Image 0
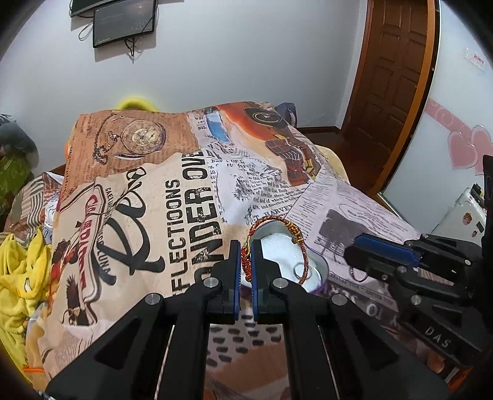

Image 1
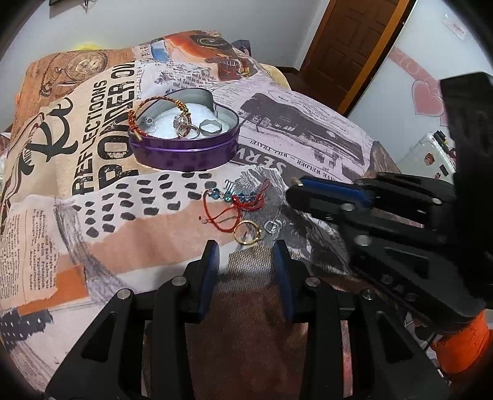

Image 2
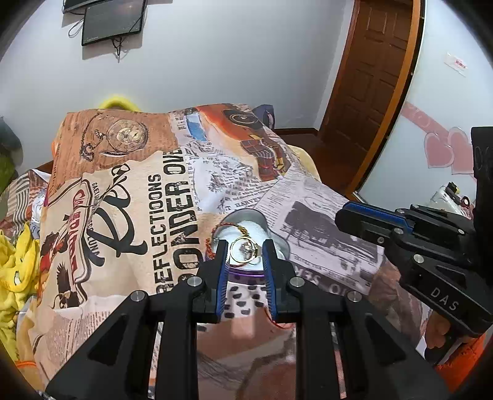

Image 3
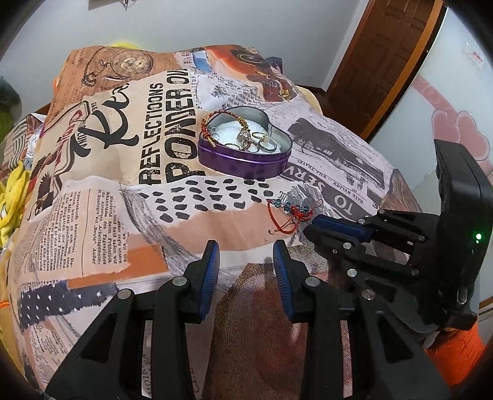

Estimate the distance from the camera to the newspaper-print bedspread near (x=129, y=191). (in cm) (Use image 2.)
roughly 26.9 cm
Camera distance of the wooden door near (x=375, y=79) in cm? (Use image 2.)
roughly 121.4 cm
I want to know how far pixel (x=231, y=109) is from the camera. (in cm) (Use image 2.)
roughly 70.1 cm
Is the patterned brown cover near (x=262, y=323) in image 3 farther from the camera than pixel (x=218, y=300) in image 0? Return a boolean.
true
